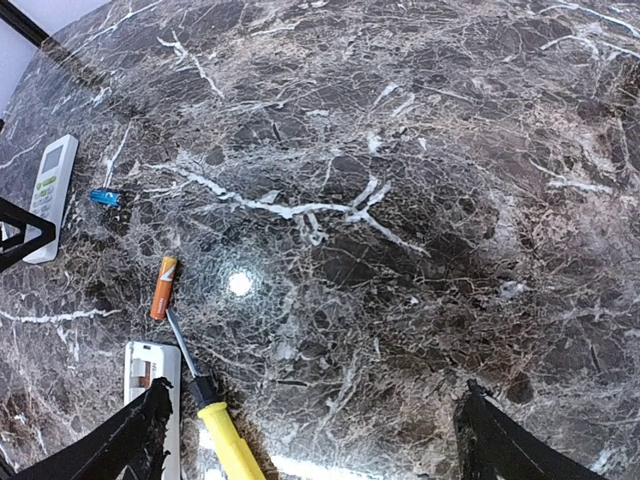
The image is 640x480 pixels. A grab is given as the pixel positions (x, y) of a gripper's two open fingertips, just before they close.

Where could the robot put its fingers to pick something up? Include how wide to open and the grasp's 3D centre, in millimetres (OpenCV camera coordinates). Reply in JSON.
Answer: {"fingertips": [[152, 284], [185, 293]], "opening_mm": 31, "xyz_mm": [-97, 33, 220]}

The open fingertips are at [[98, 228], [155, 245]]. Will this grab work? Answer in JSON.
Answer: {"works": false, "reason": "misses"}

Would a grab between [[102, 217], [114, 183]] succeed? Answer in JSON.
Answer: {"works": true}

